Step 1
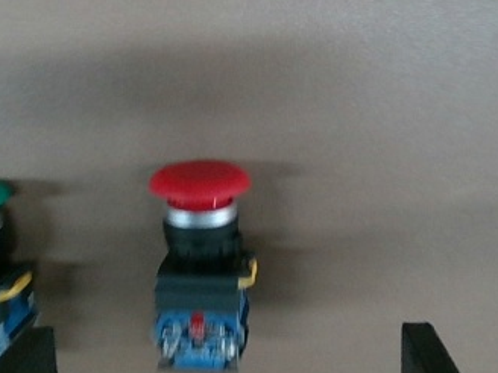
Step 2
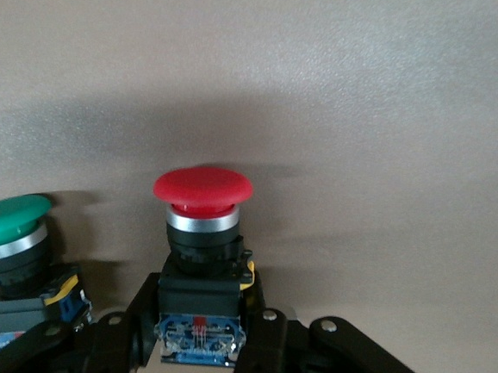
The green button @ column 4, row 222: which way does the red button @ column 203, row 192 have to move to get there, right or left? left
